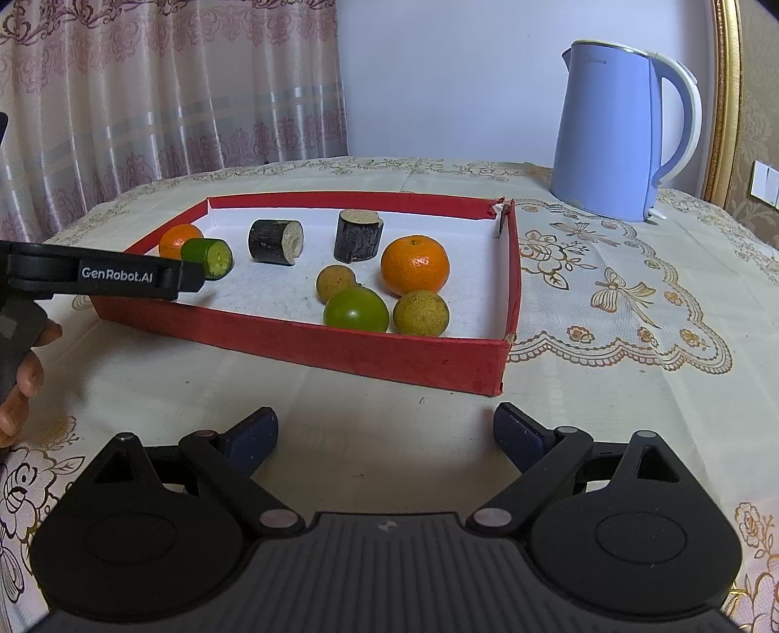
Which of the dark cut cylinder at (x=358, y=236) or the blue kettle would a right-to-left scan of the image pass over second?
The dark cut cylinder
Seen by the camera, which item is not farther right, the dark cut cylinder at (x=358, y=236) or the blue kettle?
The dark cut cylinder
